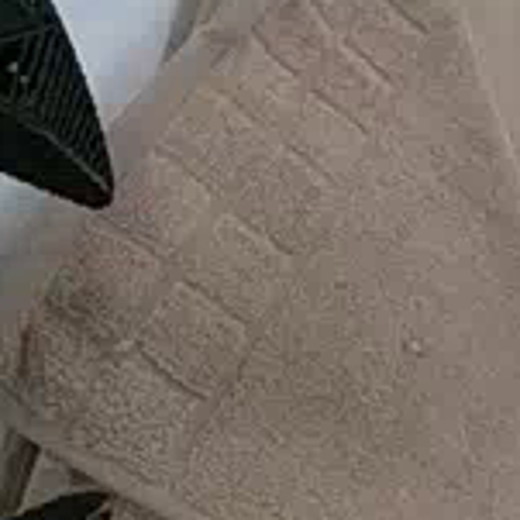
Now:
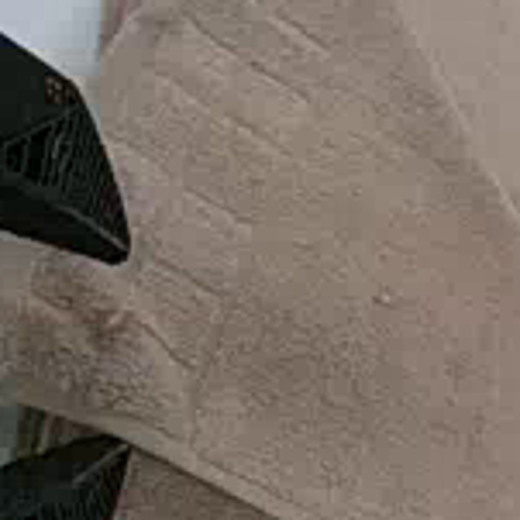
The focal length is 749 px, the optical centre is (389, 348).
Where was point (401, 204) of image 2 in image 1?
[443, 251]
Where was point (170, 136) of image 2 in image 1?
[221, 154]
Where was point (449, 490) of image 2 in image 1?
out of view
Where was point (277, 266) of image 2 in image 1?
[309, 301]
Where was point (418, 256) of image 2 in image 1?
[453, 307]
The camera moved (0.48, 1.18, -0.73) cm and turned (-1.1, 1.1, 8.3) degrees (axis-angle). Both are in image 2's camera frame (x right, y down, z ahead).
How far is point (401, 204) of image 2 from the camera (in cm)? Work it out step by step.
Match in image 1: (443, 251)
Lens distortion: small
With the camera's turn undone = (443, 251) rotated by (1.1, -1.1, -8.3) degrees = (413, 231)
Shift in y = 231 - 204 = 27 px
Pixels from centre = 231 - 348 = -117 px
Depth = (focal length · move down - pixels from centre · move ahead) / shift = (749 · 1.18 - (-117) · (-0.73)) / 27 = (883.82 - 85.41) / 27 = 798.41 / 27 = 29.6 cm
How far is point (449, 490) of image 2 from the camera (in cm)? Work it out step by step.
Match in image 1: out of view, so can't triangulate
Estimated depth ≈ 26.8 cm
